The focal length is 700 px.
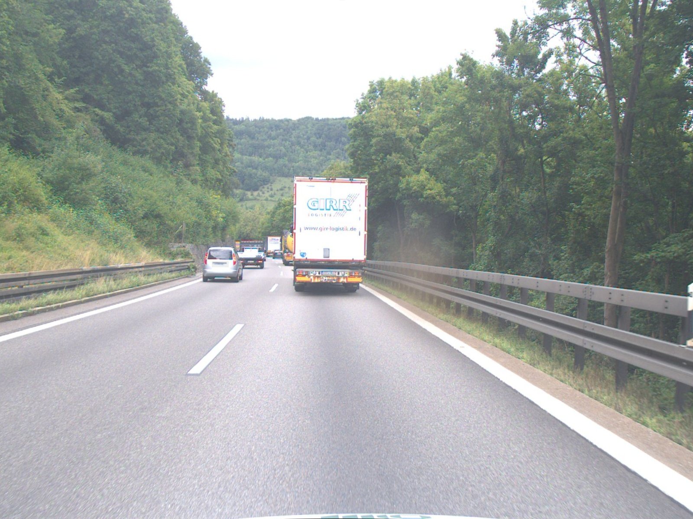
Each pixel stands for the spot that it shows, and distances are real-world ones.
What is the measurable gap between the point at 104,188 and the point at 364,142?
22.0 meters

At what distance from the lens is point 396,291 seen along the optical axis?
85.6 ft

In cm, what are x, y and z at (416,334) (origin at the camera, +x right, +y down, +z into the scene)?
(130, 133, 1289)

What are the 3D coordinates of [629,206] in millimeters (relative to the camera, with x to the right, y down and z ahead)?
(8601, -1522, 21376)

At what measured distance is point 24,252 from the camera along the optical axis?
71.7ft

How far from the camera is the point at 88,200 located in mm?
34540

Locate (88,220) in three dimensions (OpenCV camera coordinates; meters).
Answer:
(-12.26, -1.77, 33.04)

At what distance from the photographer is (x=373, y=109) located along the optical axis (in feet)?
181

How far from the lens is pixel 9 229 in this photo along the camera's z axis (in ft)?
75.1

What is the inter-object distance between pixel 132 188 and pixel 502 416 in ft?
122

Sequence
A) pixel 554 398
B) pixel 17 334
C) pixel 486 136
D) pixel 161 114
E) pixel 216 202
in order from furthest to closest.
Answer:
pixel 216 202 > pixel 161 114 > pixel 486 136 > pixel 17 334 > pixel 554 398

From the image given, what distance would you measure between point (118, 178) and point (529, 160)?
75.0ft

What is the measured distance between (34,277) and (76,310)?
5.47ft

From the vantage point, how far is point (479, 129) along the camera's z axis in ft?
111

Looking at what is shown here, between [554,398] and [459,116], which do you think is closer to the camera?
[554,398]

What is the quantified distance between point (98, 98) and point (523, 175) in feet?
109

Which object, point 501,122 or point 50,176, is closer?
point 501,122

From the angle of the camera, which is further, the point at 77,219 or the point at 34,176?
the point at 77,219

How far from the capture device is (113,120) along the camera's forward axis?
51.1 m

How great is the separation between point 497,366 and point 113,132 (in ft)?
156

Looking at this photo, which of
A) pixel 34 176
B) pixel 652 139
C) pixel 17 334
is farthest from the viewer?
pixel 34 176

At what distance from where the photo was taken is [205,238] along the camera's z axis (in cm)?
4998

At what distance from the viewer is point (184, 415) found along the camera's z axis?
6.36 metres
